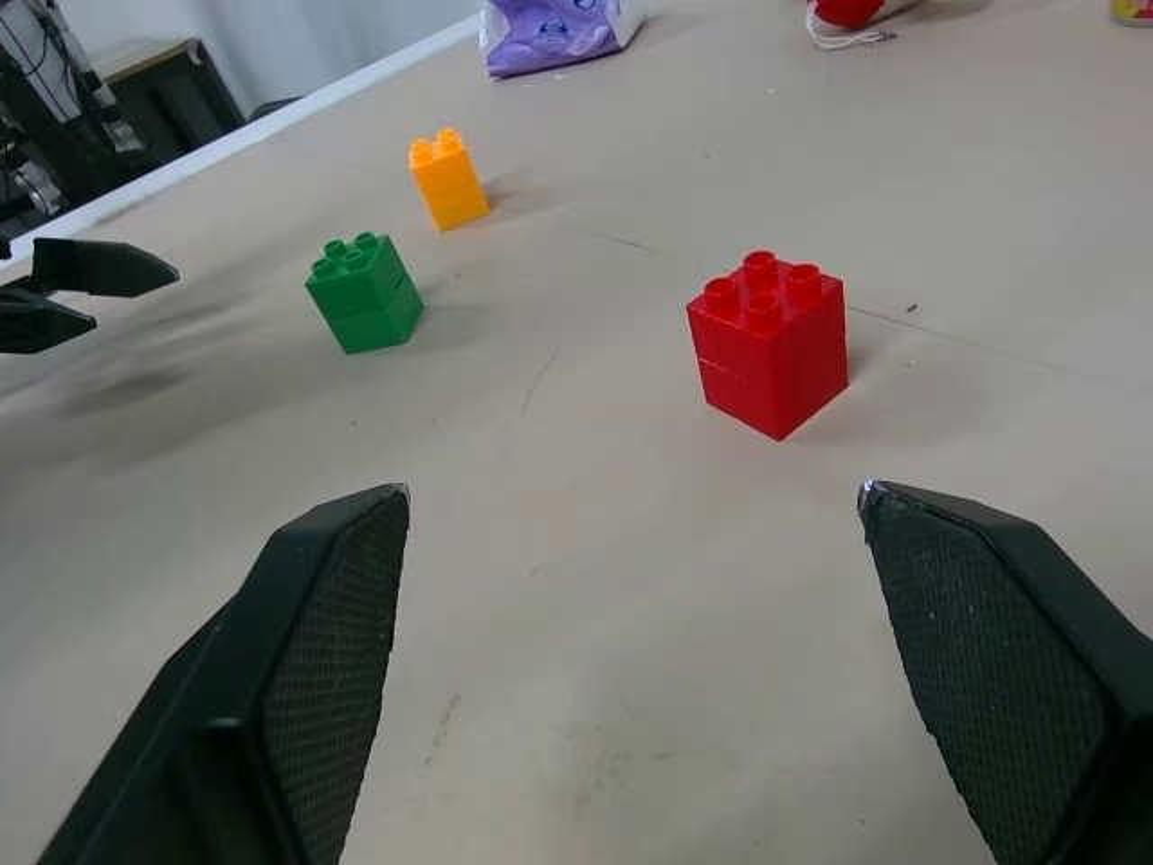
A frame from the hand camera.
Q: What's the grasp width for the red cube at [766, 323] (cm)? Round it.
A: 4 cm
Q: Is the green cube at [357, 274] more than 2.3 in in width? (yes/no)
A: No
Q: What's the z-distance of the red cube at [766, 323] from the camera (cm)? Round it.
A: 18 cm
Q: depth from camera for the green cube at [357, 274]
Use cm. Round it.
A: 28 cm
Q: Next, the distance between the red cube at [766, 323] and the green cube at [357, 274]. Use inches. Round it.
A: 7 in
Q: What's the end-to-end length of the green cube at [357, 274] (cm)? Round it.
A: 4 cm
